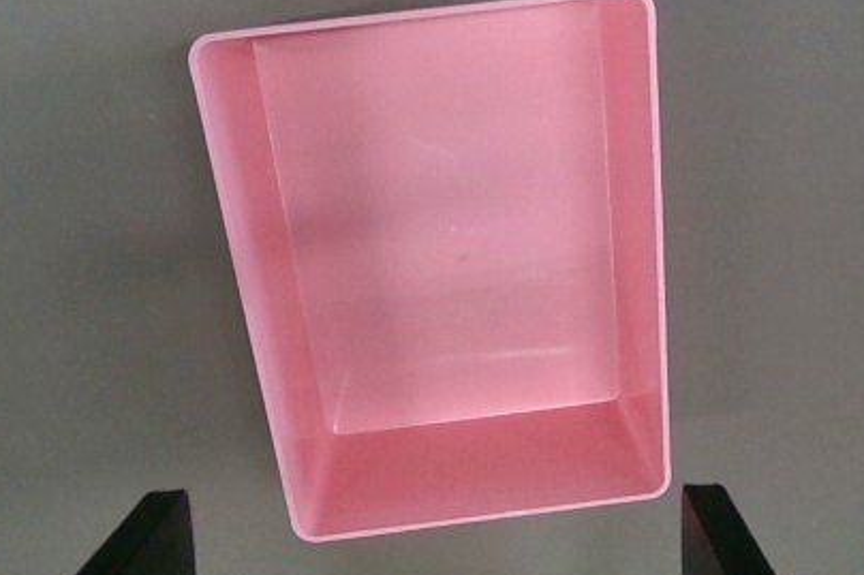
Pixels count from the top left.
Please say distance from gripper finger tip until the pink bin near (437, 176). Tell me briefly.
39cm.

